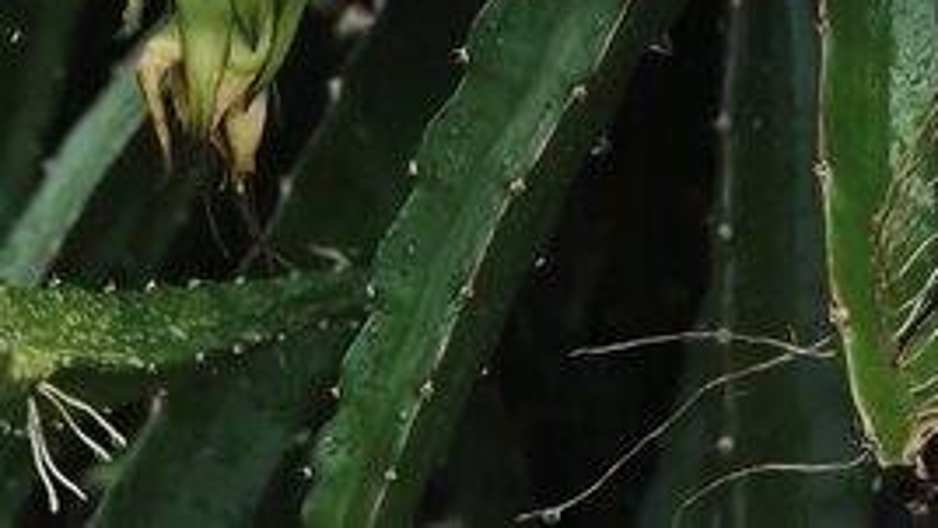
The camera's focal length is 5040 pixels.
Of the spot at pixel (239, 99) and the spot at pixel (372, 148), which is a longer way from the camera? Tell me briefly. The spot at pixel (372, 148) is farther.
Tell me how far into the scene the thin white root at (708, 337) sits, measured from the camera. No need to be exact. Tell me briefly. Roughly 2.1 m from the viewpoint.
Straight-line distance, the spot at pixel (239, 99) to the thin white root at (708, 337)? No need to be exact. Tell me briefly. Approximately 0.3 m.
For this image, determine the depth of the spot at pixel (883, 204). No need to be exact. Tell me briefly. 1.8 m or so.
